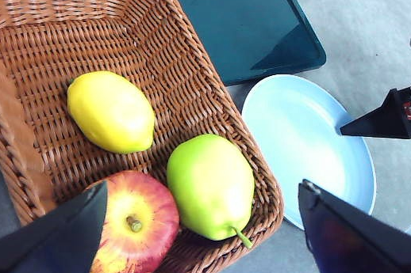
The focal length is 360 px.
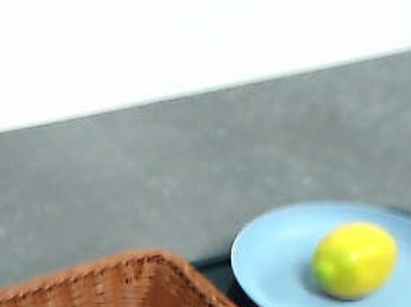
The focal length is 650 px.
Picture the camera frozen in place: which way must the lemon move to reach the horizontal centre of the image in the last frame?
left
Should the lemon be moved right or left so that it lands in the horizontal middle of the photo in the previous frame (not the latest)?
right
